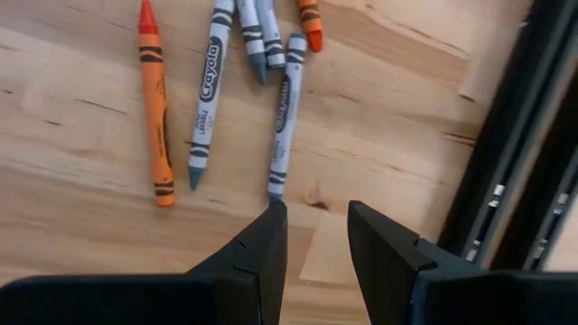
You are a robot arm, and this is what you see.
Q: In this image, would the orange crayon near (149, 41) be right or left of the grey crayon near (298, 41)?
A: Left
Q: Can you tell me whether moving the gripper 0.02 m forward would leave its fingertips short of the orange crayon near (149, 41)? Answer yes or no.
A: Yes
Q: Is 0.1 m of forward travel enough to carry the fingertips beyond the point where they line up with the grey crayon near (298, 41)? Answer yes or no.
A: Yes
